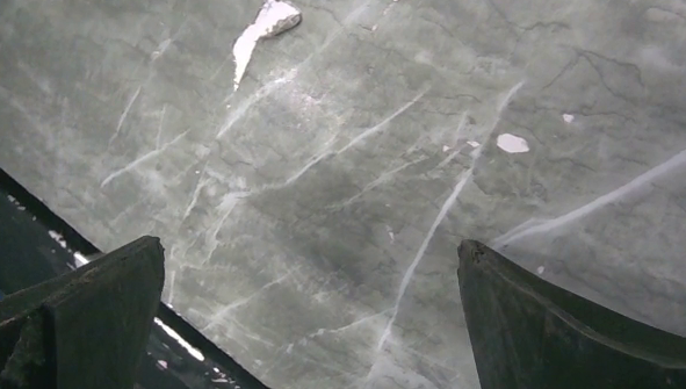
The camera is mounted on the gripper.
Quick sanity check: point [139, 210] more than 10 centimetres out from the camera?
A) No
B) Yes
B) Yes

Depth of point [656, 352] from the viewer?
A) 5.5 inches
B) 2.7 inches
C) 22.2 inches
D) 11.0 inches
B) 2.7 inches

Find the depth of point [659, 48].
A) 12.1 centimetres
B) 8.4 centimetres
A) 12.1 centimetres

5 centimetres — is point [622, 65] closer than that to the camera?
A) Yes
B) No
B) No

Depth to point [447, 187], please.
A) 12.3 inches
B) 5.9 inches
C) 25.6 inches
B) 5.9 inches

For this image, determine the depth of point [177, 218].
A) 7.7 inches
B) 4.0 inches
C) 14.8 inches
A) 7.7 inches

